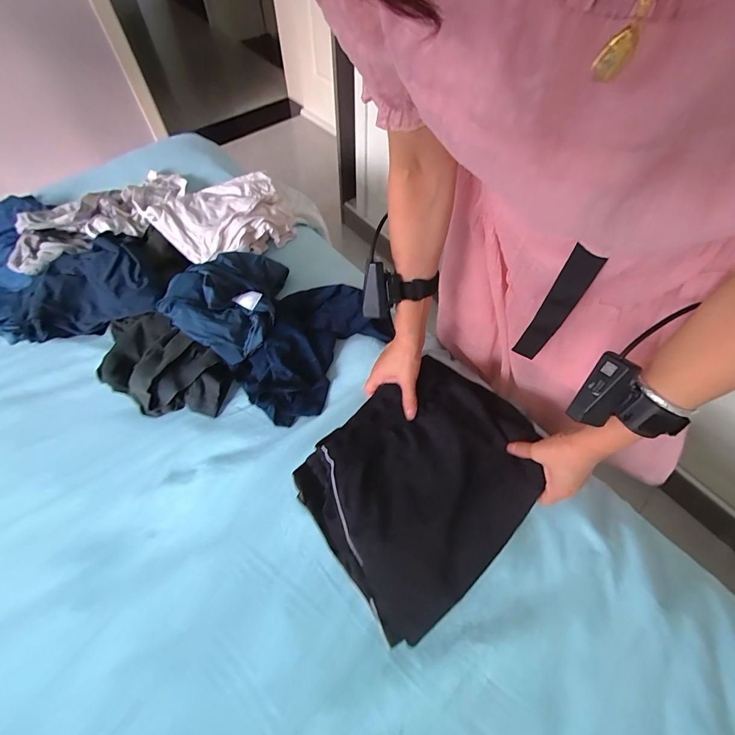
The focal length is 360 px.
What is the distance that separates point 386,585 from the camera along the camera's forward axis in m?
0.407

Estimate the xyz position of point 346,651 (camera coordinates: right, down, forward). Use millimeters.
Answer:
(-24, 325, 411)

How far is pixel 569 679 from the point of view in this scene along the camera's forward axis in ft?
1.301

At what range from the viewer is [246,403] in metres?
0.559

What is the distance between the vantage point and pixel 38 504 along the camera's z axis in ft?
1.566

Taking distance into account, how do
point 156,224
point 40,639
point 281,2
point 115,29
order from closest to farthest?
1. point 40,639
2. point 156,224
3. point 115,29
4. point 281,2

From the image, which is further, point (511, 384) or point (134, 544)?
point (511, 384)

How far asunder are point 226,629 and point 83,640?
0.531 feet

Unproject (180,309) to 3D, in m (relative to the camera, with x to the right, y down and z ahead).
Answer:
(-0.276, -0.085, 0.530)

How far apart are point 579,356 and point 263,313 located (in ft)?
1.494

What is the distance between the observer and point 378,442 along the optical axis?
496 millimetres

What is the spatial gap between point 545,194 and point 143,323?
1.950ft

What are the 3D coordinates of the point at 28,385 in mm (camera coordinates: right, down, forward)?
(-530, 28, 562)

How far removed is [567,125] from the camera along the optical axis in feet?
0.524

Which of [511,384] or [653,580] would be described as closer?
[653,580]

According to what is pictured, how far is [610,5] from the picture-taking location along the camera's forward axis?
139mm

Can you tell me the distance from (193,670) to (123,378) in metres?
0.388

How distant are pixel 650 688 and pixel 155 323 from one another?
80.3 cm

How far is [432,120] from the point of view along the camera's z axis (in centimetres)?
20.2

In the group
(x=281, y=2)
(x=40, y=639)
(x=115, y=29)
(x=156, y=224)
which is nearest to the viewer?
(x=40, y=639)

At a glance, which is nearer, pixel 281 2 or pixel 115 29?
pixel 115 29

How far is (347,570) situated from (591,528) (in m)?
0.326

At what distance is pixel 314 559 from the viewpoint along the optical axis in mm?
460
